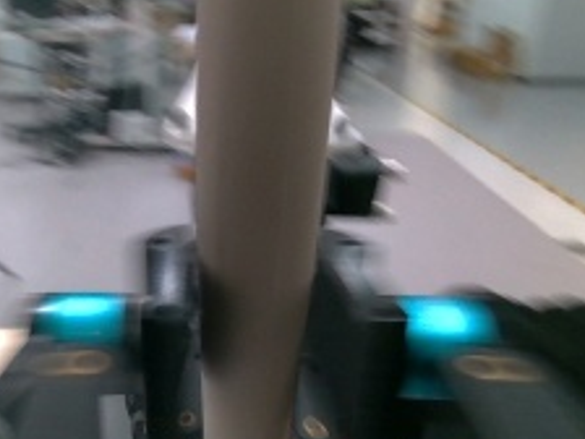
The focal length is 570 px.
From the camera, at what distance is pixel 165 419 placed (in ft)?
0.27

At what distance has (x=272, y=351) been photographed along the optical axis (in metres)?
0.09

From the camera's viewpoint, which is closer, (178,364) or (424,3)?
(178,364)

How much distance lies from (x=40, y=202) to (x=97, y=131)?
3.138 ft

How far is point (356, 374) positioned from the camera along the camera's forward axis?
0.263ft

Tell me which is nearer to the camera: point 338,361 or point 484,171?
point 338,361

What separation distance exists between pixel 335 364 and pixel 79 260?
2.18 meters

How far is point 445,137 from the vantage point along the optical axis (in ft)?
13.98

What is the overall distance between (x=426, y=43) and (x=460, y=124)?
3.293 feet

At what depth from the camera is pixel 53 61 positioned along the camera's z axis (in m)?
3.40

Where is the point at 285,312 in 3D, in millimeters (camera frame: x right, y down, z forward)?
(-1, 15, 91)

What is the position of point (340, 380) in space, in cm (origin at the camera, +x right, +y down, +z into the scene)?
(0.7, 2.4, 8.4)

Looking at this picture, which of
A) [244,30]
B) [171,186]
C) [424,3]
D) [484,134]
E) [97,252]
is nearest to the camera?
[244,30]

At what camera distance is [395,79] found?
5.20 m

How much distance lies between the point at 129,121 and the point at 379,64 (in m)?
2.60

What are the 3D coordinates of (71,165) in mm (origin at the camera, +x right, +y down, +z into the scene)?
(-1289, -316, 3170)

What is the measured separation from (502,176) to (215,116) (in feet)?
12.30

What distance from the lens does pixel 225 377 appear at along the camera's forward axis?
0.09 m

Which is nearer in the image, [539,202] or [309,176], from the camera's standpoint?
[309,176]

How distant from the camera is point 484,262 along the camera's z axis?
2.48 meters

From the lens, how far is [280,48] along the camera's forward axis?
7.5 centimetres

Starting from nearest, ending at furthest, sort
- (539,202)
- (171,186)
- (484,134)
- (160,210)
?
(160,210), (171,186), (539,202), (484,134)

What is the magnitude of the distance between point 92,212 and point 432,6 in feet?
11.76
